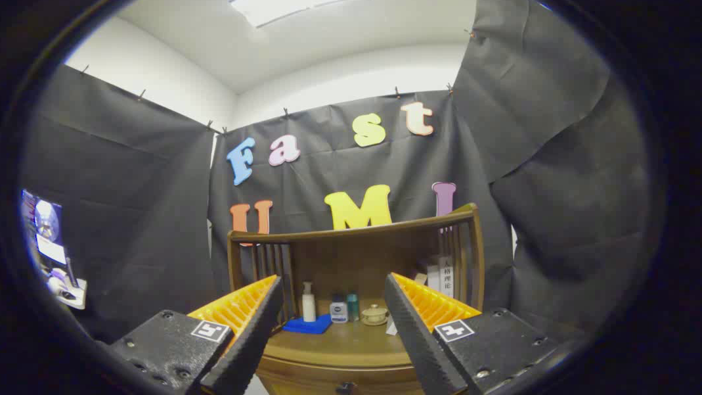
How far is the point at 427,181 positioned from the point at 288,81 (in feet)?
6.743

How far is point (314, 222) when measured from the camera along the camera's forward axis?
1.122 metres

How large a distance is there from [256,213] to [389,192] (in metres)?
0.785

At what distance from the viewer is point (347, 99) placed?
141.8 centimetres

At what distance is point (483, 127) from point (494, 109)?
15.3 cm

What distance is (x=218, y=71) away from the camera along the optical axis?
183.3cm

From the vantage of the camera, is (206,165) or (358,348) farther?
(206,165)

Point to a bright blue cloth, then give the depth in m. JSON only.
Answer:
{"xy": [308, 325], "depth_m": 0.571}

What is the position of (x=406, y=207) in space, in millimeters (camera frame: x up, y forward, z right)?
(-59, 1070, 289)

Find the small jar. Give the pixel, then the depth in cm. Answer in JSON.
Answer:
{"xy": [338, 313], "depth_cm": 62.0}

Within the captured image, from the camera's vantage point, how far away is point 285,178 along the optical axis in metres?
1.229

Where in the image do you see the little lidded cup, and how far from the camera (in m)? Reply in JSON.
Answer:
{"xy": [375, 315], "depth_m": 0.570}

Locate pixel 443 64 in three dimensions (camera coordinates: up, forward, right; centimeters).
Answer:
(154.6, 158.5, 98.6)

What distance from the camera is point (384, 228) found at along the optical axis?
37.8cm

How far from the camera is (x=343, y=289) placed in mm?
677

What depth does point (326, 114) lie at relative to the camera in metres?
1.348

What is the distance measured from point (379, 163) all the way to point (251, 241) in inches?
34.25

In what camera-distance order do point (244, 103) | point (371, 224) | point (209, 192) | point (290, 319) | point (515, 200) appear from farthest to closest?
point (244, 103), point (209, 192), point (371, 224), point (515, 200), point (290, 319)

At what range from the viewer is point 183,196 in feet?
3.282

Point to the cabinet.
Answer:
(332, 374)

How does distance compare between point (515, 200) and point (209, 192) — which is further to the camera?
point (209, 192)
